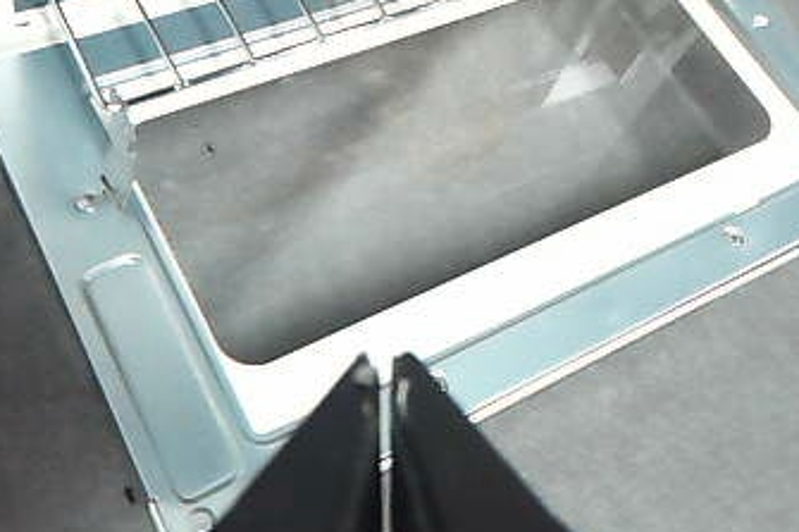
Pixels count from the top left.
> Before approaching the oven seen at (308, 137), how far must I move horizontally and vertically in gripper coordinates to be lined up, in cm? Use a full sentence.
In gripper coordinates, pointing the fingers straight at the oven seen at (308, 137) calls for a shift of 2.9 cm left and 7.0 cm down.
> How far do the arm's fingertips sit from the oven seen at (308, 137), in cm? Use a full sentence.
From the end effector fingertips to the oven seen at (308, 137) it is 26.6 cm.
